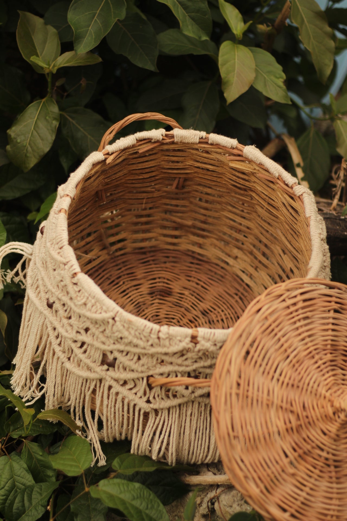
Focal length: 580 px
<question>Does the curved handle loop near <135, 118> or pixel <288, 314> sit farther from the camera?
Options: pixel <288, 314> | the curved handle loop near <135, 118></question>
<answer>the curved handle loop near <135, 118></answer>
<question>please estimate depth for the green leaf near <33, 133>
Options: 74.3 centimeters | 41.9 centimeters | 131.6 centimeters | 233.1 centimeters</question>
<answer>74.3 centimeters</answer>
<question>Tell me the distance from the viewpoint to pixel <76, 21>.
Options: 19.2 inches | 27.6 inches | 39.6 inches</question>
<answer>27.6 inches</answer>
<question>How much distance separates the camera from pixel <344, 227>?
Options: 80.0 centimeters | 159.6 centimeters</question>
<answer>80.0 centimeters</answer>
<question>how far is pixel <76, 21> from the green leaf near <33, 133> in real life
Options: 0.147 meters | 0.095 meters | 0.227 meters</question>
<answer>0.147 meters</answer>
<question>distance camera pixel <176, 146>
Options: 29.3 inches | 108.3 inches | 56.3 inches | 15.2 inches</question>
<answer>29.3 inches</answer>
